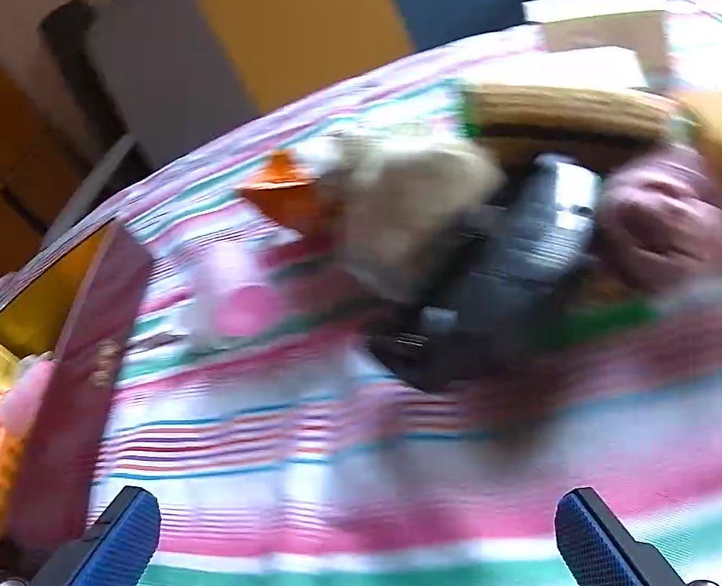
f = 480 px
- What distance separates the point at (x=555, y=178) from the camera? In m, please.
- ~0.16 m.
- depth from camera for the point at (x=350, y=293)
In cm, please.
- ~24 cm.
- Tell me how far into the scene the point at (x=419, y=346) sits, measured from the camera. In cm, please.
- ~14 cm.
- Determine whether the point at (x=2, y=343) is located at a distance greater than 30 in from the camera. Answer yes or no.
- No.
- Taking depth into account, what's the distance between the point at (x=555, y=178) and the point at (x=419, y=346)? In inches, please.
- ~3 in.
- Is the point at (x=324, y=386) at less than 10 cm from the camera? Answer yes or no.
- No.
